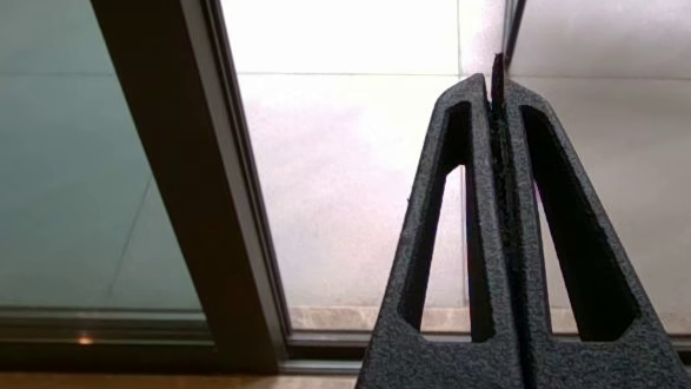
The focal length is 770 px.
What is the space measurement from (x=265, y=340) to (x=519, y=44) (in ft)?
3.13

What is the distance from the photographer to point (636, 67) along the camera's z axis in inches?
65.05

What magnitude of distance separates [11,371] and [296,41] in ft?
3.03

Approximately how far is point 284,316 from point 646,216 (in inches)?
27.02

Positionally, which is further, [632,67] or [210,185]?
[632,67]

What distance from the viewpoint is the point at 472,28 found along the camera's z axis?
5.822 ft

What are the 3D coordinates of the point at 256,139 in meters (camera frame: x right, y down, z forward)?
(-0.179, -0.112, 1.590)

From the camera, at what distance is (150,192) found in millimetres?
961

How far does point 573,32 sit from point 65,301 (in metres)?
1.23

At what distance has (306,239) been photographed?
1418 millimetres

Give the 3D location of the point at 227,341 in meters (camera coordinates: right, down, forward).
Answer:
(-0.164, 0.207, 1.129)

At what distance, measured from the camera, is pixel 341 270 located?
4.484 feet

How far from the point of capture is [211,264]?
997 millimetres

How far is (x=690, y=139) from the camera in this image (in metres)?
1.50

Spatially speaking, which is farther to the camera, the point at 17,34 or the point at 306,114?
the point at 306,114

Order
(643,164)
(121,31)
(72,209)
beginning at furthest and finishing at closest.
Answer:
(643,164) → (72,209) → (121,31)

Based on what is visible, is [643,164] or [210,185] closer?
[210,185]

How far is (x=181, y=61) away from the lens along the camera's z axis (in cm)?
75.5

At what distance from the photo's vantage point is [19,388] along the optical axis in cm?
120.9

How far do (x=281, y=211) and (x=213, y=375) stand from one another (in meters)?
0.37

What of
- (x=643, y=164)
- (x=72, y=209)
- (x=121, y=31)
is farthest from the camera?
(x=643, y=164)

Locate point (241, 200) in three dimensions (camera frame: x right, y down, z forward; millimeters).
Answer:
(-122, 7, 944)

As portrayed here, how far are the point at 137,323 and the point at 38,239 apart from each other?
0.642 feet
